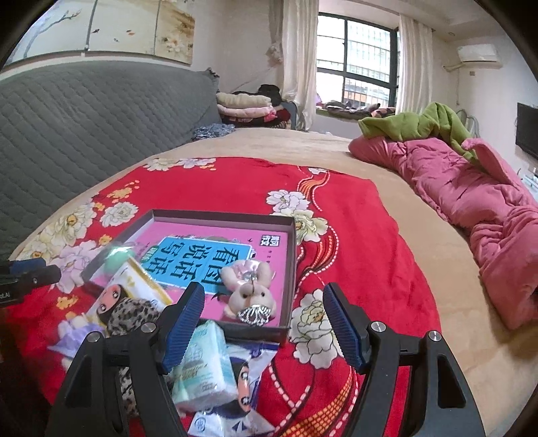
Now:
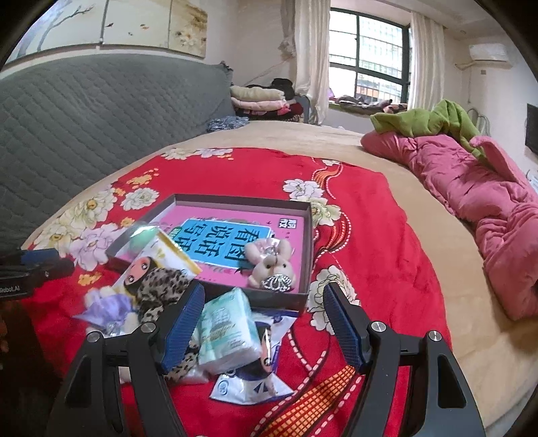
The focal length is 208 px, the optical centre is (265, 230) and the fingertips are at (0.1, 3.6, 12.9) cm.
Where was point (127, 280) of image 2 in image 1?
[99, 308]
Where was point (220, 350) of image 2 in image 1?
[193, 390]
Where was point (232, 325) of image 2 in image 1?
[204, 365]
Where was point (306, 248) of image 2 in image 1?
[289, 269]
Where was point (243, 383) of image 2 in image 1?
[221, 420]
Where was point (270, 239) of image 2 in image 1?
[249, 261]
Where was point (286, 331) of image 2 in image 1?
[267, 364]
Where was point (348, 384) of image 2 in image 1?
[333, 421]
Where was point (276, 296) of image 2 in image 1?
[254, 329]
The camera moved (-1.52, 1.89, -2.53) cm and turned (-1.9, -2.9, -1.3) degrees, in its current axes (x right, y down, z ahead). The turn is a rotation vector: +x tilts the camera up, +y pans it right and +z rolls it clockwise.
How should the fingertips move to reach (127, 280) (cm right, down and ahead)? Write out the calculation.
In image 1: (99, 308)
Lens distortion: too large to triangulate
Depth by eye ≈ 20.3 cm
Right of the camera ≈ -16.5 cm
Down from the camera ≈ 5.9 cm
From the fingertips = (right, down, depth) - fingertips = (-16.5, 5.9, 20.3) - (0.1, 3.6, 12.9) = (-16.6, 2.3, 7.4) cm
Would the fingertips close on that exact spot? no
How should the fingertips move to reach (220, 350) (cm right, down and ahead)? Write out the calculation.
In image 1: (193, 390)
Lens distortion: too large to triangulate
Depth by eye ≈ 15.0 cm
Right of the camera ≈ -3.7 cm
Down from the camera ≈ 10.0 cm
From the fingertips = (right, down, depth) - fingertips = (-3.7, 10.0, 15.0) - (0.1, 3.6, 12.9) = (-3.8, 6.4, 2.1) cm
Would the fingertips close on that exact spot? no
